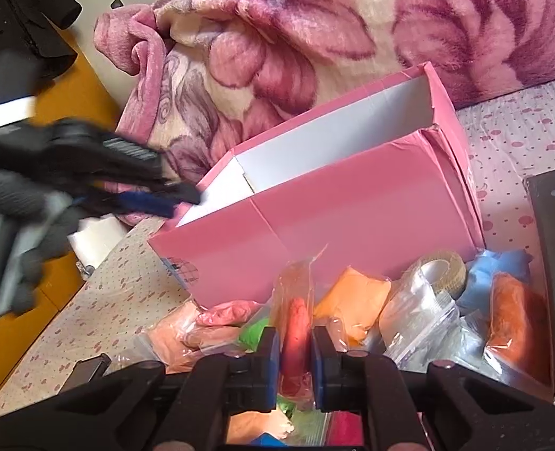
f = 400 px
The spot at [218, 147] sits 0.741 m from the camera.
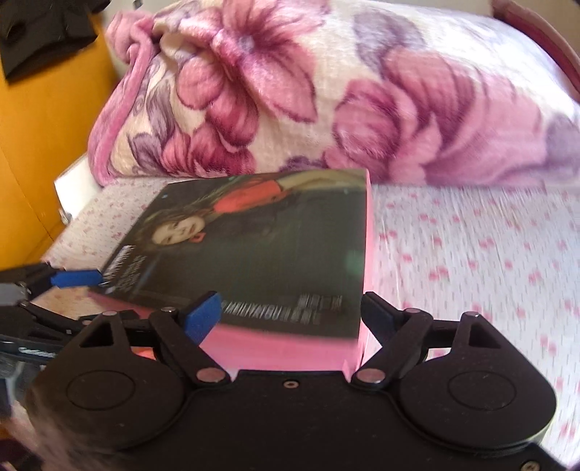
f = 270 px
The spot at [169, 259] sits 0.238 m from the camera.
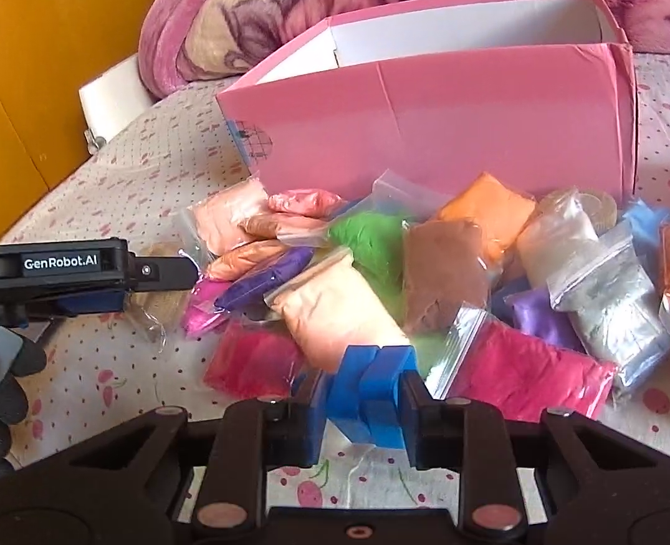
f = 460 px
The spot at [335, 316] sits 0.207 m from the camera.
